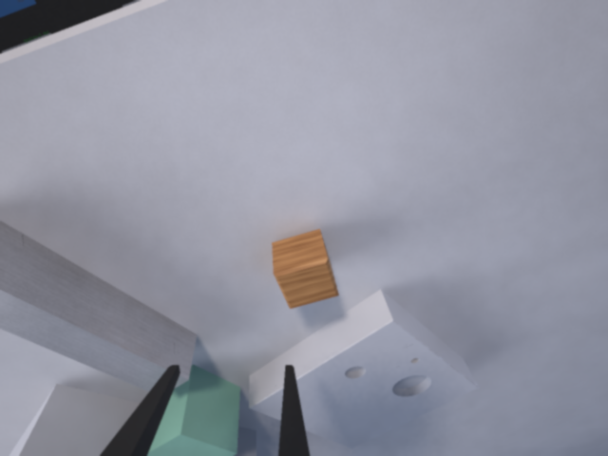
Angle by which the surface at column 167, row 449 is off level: 0°
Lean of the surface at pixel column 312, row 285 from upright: 90°
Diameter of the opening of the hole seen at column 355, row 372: 10 millimetres
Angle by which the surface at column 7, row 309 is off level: 0°
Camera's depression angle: 54°
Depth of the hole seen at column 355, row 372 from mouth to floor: 4 millimetres
